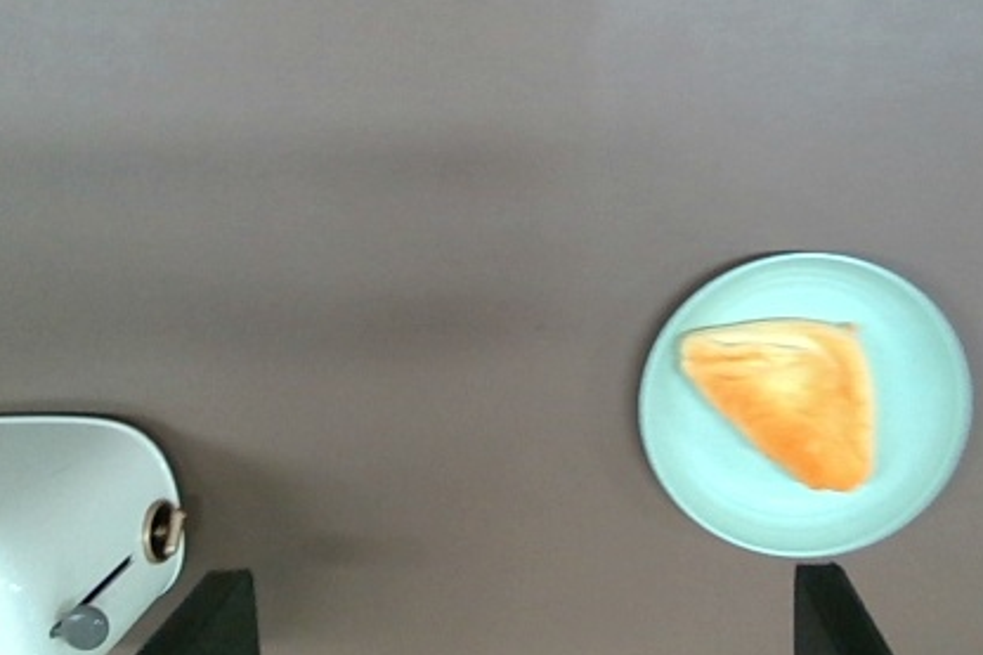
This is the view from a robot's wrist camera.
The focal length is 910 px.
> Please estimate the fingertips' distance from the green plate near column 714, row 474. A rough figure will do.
It's 45 cm.
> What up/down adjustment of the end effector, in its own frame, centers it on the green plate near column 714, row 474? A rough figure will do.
It's 15 cm down in the gripper's frame.
